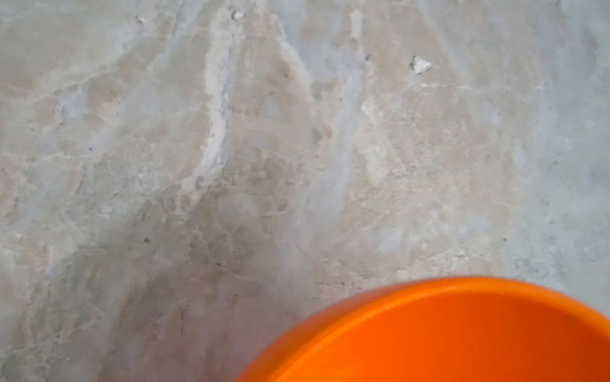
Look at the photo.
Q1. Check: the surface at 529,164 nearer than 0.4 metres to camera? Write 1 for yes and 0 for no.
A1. 1

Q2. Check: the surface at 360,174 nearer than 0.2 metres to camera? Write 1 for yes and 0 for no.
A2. 1

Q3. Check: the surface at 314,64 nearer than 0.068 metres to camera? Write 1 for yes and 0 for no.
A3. 0

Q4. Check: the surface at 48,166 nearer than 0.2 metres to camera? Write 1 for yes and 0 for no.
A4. 1

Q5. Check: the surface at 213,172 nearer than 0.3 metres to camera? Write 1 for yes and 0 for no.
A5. 1

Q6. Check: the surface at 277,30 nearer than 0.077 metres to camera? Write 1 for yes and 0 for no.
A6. 0

